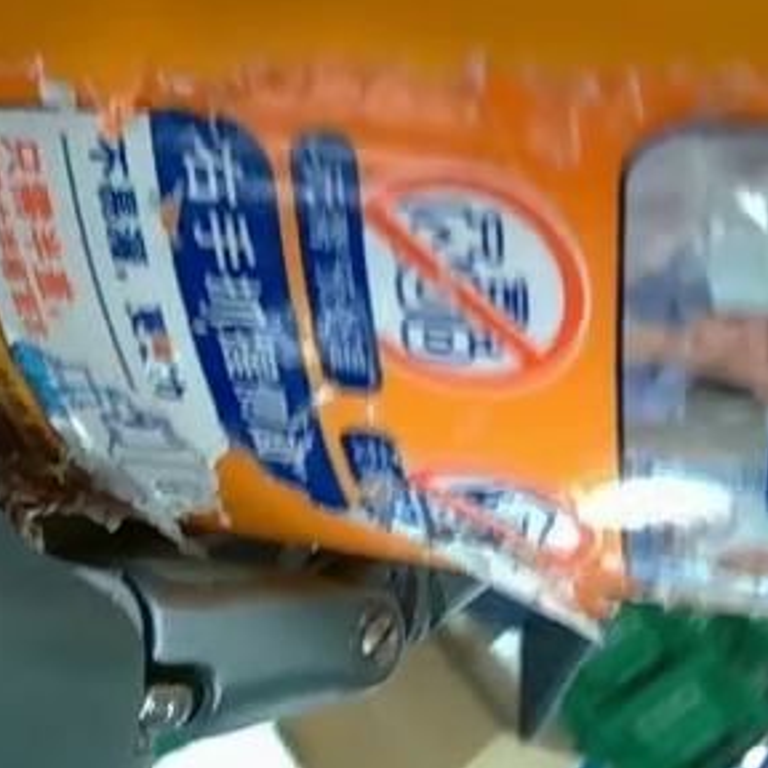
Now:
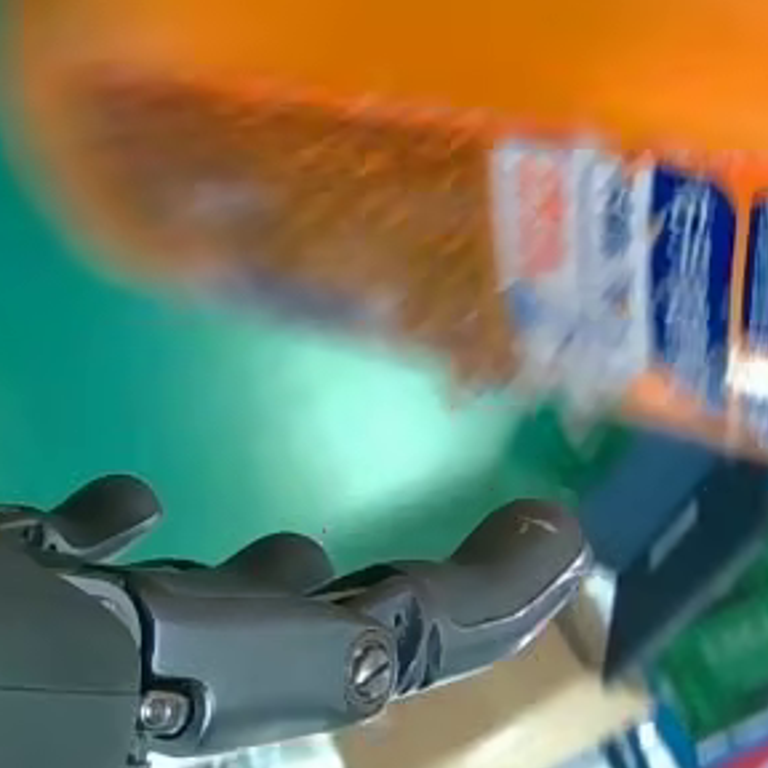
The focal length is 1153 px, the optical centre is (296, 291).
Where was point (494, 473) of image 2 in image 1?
hidden
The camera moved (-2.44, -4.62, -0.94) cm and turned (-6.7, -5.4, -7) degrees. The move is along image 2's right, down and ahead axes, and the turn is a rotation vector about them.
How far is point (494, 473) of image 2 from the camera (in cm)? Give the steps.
Match in image 1: hidden, so can't triangulate
Depth ≈ 81.5 cm
